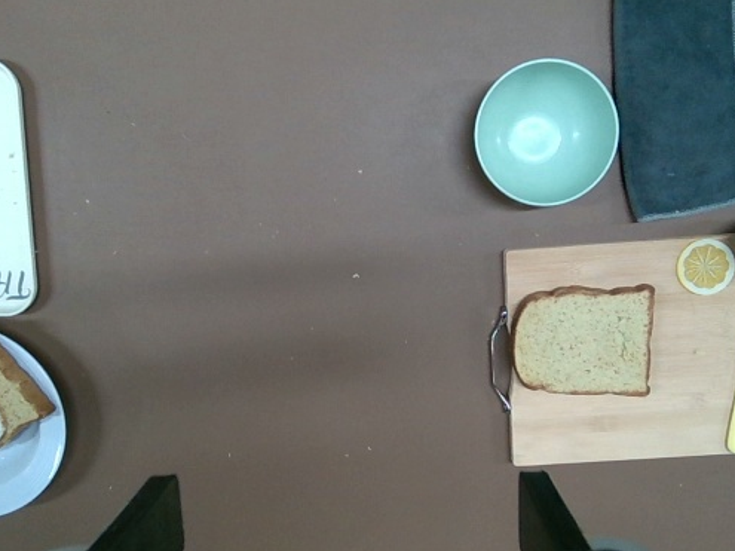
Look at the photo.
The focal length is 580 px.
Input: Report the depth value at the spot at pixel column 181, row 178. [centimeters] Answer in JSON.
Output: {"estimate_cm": 59.7}
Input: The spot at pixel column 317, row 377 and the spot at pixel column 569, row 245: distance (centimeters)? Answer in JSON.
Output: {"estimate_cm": 30.1}
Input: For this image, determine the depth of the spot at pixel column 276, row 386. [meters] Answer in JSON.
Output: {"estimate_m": 0.628}
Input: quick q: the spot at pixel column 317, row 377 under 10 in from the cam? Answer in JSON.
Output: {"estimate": false}
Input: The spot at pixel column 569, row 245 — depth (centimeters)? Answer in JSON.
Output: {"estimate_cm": 58.3}
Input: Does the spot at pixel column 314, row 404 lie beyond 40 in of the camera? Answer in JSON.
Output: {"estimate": false}
